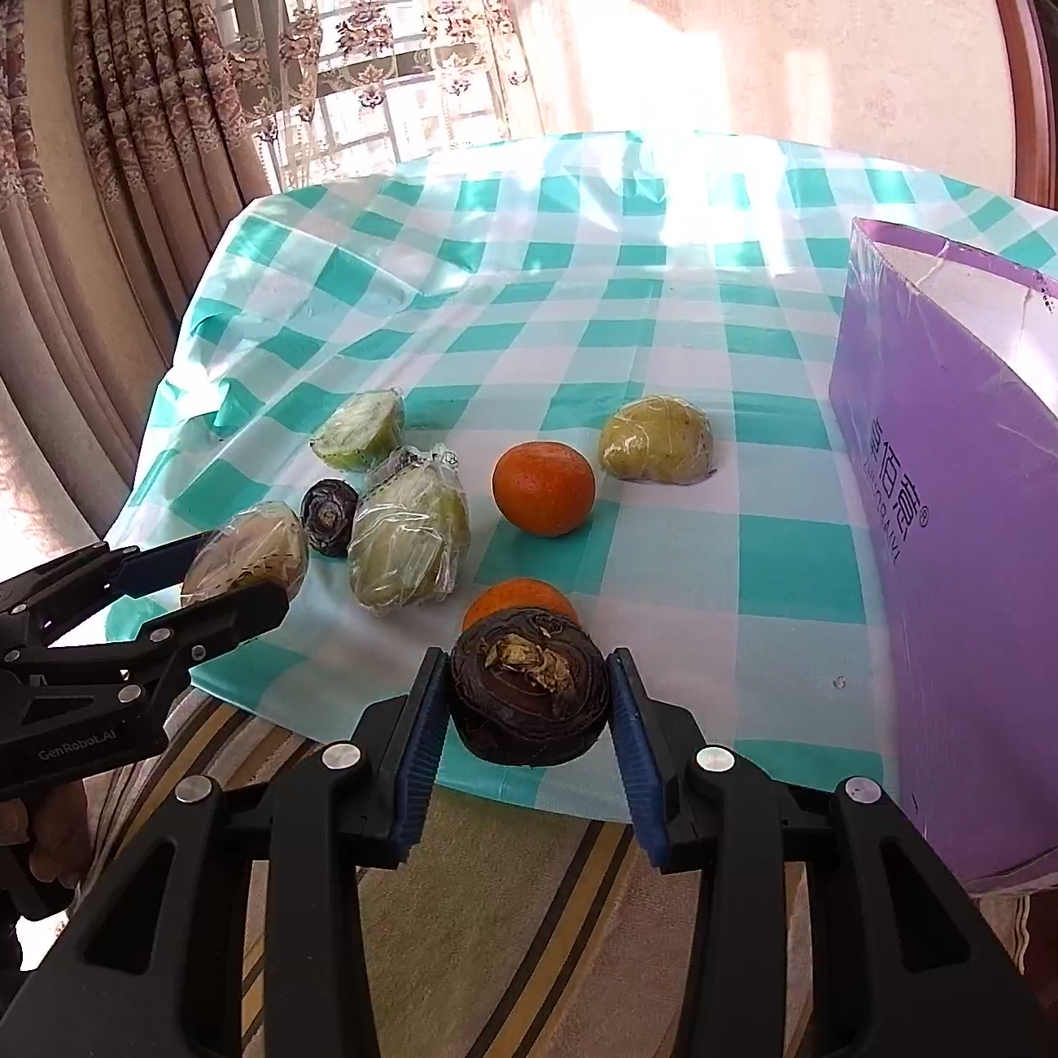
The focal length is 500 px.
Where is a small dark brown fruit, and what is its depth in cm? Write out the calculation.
Location: (530, 677)
Edges: (454, 686), (609, 686)
Size in pixels = 609 - 454 = 155 px
Actual size ≈ 3.5 cm
Distance = focal length * actual size / size in pixels = 500 * 3.5 / 155 = 11.3 cm
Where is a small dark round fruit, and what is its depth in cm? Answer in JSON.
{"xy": [330, 501], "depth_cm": 23.9}
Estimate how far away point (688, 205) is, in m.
0.498
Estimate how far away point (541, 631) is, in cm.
11.6
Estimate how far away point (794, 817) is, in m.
0.063
